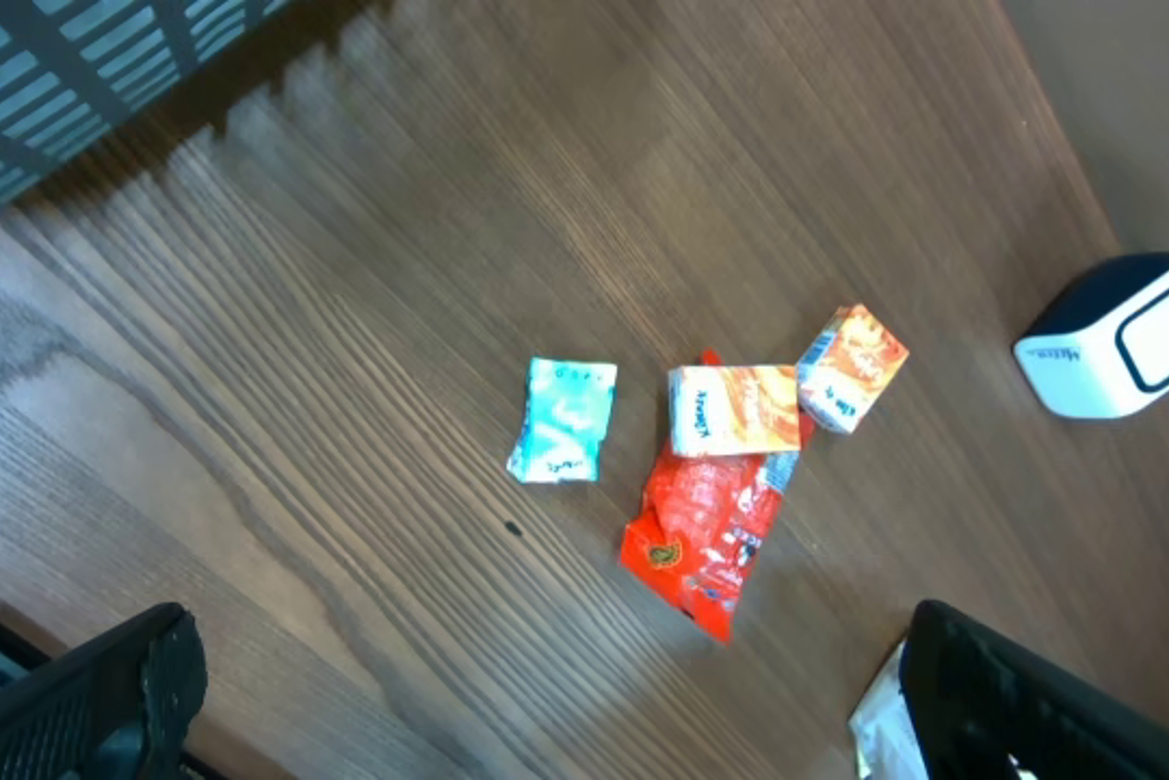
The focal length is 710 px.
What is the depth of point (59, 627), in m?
0.358
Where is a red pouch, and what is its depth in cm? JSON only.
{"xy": [698, 529], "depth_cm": 43.2}
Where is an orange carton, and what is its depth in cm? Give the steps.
Position in the image: (847, 367)
Edges: (811, 415), (880, 323)
Apparent size = sqrt((880 - 811)^2 + (415 - 323)^2) = 115 px
Real size: about 7.6 cm
Distance = focal length * real size / apparent size = 710 * 7.6 / 115 = 46.9 cm
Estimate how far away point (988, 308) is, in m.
0.541
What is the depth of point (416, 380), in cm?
40.3
